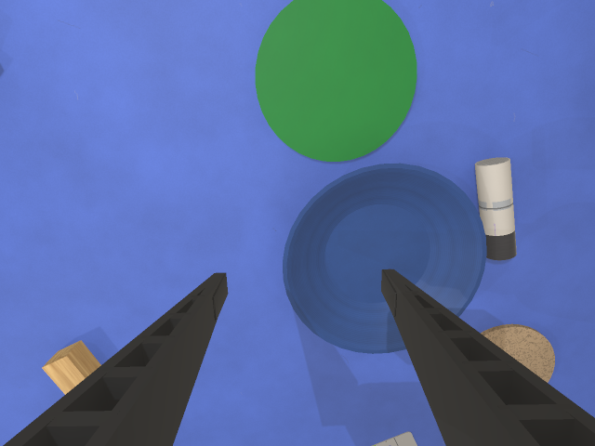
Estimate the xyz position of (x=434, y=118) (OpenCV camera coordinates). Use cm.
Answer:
(9.3, -7.1, 23.2)

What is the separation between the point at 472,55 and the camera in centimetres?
22.2

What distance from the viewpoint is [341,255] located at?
0.254 m

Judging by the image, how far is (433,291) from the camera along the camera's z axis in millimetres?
259

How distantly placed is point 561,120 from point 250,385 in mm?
308

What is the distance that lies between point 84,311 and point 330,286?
18.9cm

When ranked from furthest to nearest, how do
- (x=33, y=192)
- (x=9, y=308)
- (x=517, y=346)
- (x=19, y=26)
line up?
1. (x=517, y=346)
2. (x=9, y=308)
3. (x=33, y=192)
4. (x=19, y=26)

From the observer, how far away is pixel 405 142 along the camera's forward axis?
0.236 meters

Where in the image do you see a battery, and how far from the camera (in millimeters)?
(496, 206), 232 millimeters

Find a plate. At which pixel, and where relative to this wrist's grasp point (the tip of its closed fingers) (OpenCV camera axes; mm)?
(375, 238), offset (54, -14, 101)

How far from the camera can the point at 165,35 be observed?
0.211 metres

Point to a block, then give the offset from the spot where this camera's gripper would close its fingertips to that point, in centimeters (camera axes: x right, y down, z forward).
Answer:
(71, 366), offset (-17.0, 8.0, 10.3)

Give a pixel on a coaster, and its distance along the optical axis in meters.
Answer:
[336,76], 0.218 meters

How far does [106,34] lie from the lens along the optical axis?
0.209 m

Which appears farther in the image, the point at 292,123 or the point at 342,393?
the point at 342,393

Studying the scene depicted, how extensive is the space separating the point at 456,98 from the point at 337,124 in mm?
82

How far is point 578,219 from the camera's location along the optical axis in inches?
10.18

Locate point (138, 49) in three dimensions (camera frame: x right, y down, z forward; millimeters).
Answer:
(-99, -107, 212)

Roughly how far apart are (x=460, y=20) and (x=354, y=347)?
23.1 cm

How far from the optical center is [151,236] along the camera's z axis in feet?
0.811
